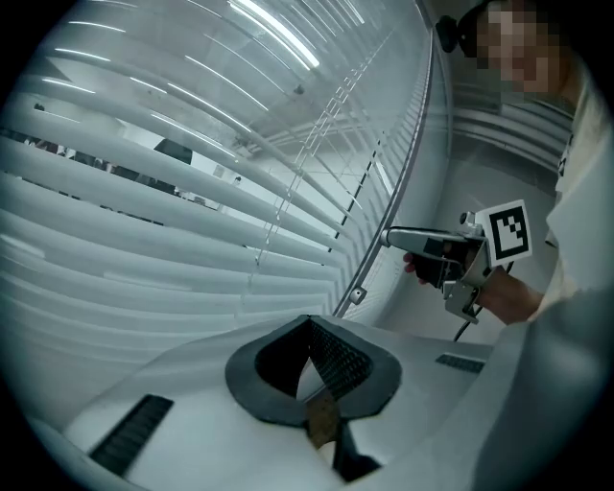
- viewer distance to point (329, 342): 3.1 in
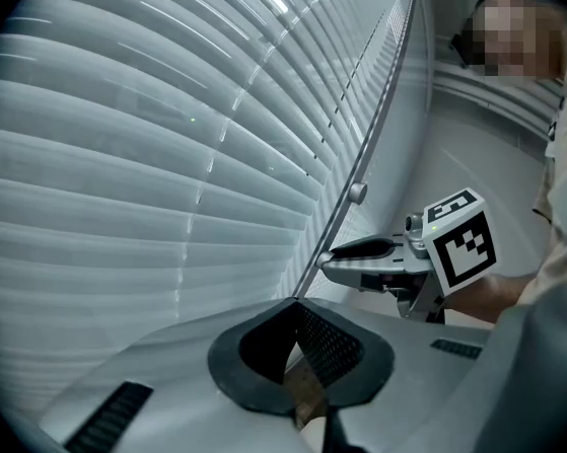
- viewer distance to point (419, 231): 5.1 in
